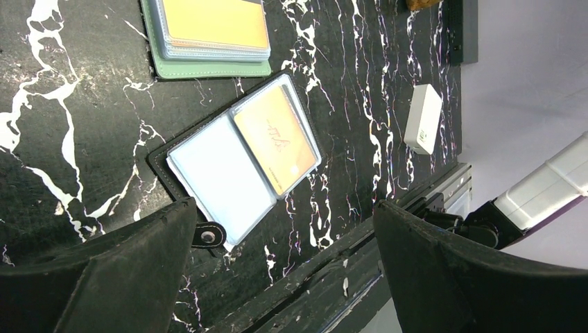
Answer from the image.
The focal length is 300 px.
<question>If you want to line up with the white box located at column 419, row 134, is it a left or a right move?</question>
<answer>right</answer>
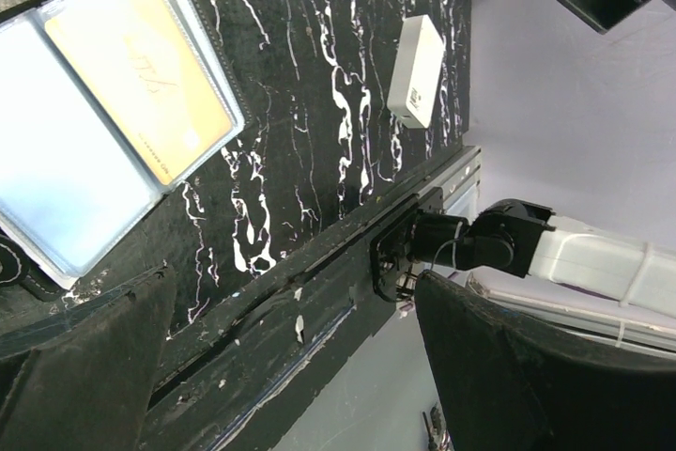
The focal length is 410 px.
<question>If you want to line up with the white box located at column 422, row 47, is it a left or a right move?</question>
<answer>right</answer>
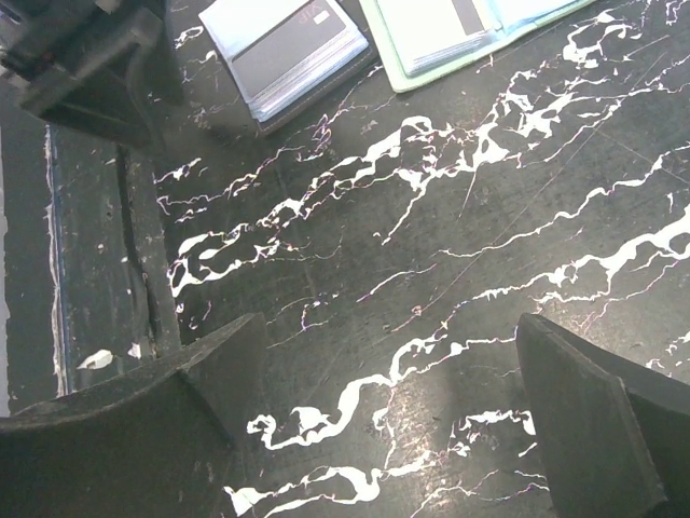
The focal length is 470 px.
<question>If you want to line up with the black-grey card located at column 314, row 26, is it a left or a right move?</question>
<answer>left</answer>
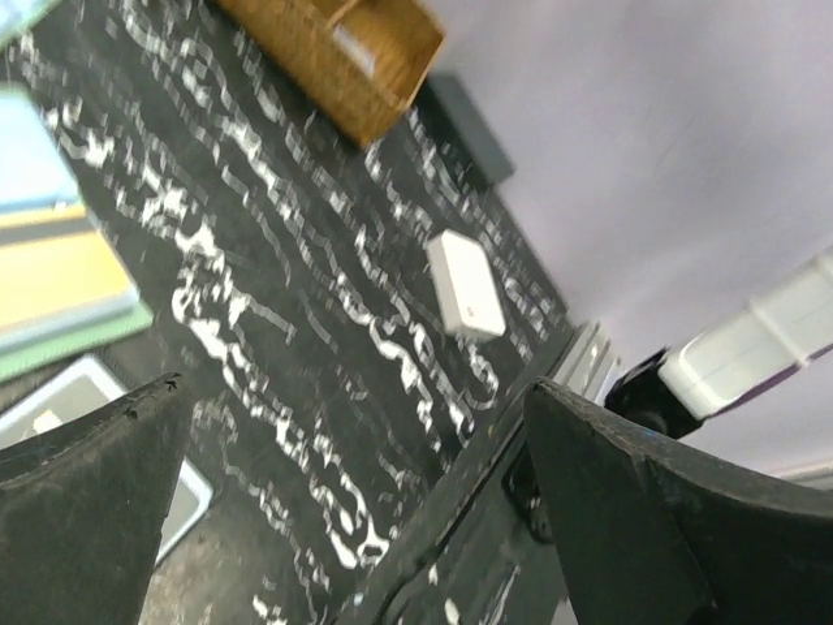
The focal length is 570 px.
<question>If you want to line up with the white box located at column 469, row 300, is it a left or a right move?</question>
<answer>right</answer>
